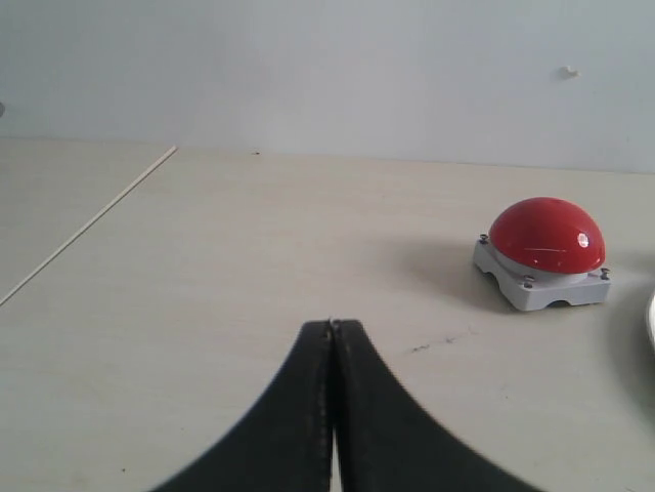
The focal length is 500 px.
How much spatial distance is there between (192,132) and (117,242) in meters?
0.267

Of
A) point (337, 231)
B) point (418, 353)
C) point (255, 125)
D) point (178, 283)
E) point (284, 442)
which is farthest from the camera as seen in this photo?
point (255, 125)

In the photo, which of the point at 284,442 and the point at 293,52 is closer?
the point at 284,442

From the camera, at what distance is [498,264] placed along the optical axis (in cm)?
44.2

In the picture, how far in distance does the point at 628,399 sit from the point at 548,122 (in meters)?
0.405

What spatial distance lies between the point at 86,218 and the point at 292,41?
1.100 ft

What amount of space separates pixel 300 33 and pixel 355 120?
0.135m

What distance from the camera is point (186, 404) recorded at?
1.159ft

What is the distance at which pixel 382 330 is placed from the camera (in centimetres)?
41.2

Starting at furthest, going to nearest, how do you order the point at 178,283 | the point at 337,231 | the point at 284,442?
the point at 337,231, the point at 178,283, the point at 284,442

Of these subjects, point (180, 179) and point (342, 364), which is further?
point (180, 179)

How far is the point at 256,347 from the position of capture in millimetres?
399

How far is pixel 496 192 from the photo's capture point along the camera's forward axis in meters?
0.625

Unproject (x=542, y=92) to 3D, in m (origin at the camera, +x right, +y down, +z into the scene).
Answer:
(0.272, -0.164, 0.637)

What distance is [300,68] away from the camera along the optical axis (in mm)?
673

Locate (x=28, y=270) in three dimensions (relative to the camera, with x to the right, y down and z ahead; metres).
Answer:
(-0.295, 0.046, 0.504)

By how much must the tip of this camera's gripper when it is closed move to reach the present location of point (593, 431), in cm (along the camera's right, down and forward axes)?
(16.9, 10.1, 20.7)

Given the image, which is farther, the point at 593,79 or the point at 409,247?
the point at 593,79

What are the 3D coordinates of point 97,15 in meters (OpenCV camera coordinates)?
(-0.307, -0.278, 0.683)

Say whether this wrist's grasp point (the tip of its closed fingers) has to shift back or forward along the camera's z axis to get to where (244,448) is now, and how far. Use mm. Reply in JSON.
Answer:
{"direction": "back", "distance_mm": 52}

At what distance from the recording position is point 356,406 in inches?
3.13

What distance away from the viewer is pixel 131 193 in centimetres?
65.3

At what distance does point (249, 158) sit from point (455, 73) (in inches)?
12.22

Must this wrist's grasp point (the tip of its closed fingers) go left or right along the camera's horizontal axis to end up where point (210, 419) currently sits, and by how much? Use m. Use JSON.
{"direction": "left", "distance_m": 0.080}

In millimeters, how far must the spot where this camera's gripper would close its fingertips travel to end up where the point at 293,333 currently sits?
299

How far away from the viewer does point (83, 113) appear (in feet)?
2.541

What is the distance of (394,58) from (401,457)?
24.91 inches
